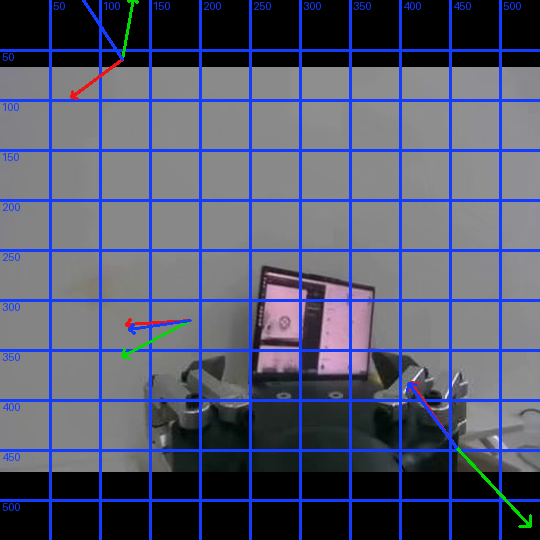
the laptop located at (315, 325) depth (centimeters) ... 85.1
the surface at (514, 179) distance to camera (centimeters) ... 140.6
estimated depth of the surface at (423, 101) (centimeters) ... 115.2
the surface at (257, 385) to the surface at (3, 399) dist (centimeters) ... 44.6
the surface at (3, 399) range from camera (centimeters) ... 62.6
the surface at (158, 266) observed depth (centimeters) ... 75.3
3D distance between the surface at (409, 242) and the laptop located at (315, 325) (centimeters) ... 47.6
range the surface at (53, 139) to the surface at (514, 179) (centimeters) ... 155.9
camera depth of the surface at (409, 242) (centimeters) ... 111.7
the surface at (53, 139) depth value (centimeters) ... 66.7
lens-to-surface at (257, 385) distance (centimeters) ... 74.6
